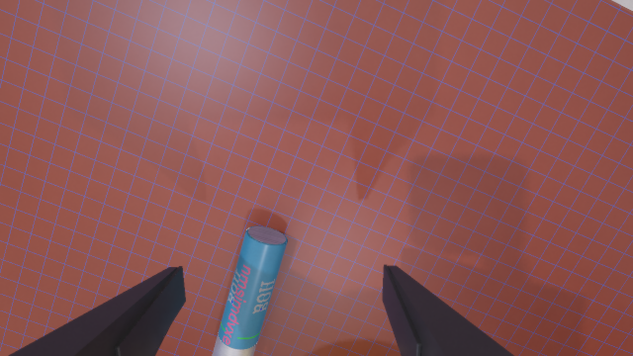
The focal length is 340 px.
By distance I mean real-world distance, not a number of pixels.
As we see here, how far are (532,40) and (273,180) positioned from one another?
0.398 ft

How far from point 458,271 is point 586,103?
9.0 centimetres

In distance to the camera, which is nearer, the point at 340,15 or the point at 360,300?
the point at 340,15

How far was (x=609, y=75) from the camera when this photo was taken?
0.140m

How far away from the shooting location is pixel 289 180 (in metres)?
0.148

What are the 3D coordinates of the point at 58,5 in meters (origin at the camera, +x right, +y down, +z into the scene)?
(-0.101, -0.068, 0.133)

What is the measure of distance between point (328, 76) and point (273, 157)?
0.041 m

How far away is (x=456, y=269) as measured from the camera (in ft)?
0.518

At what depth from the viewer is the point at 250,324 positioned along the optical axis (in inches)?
5.65

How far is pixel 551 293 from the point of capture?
16.1 centimetres

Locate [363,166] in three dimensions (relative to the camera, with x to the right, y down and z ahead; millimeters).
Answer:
(21, -5, 147)

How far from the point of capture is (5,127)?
142 millimetres

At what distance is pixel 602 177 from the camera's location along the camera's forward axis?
0.490 ft

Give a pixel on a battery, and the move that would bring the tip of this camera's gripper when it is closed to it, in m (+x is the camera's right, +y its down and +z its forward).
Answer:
(250, 292), offset (-0.017, 0.013, 0.030)

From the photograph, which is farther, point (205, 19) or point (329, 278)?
point (329, 278)

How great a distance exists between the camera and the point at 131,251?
155 millimetres

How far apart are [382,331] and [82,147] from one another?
0.160 m
